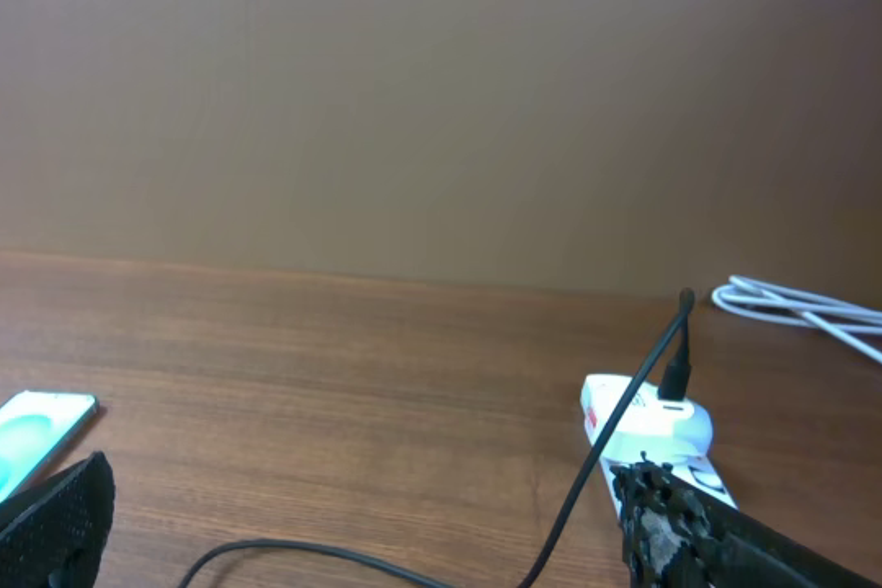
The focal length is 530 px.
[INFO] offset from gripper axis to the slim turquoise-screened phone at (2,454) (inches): 9.6 to the left and 6.7 down
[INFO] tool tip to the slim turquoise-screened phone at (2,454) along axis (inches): 7.7
